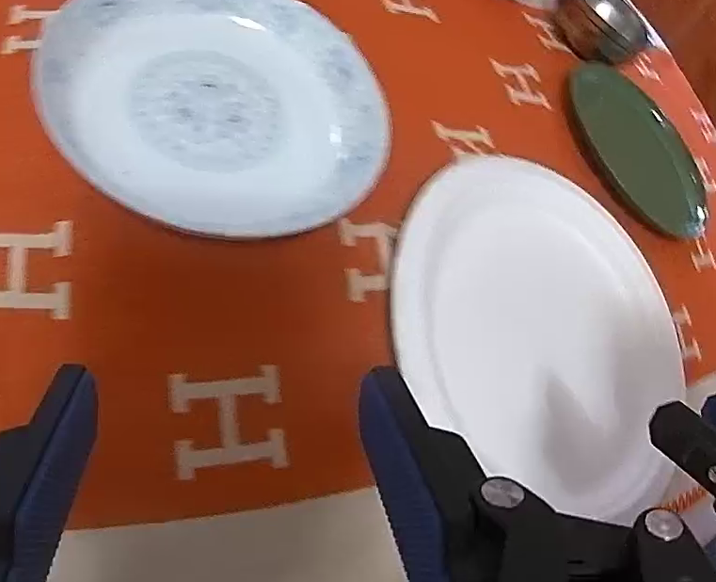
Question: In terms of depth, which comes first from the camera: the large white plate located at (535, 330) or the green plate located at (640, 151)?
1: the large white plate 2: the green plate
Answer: 1

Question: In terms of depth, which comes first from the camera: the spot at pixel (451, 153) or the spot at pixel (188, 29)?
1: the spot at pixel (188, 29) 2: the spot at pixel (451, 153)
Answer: 1

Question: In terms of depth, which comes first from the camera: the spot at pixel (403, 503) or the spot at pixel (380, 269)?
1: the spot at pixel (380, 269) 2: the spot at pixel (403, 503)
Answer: 2

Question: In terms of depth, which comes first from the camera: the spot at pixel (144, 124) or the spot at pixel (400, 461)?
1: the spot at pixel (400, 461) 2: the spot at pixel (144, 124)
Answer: 1

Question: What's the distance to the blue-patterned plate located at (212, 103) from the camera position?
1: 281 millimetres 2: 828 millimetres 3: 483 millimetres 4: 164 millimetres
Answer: 1

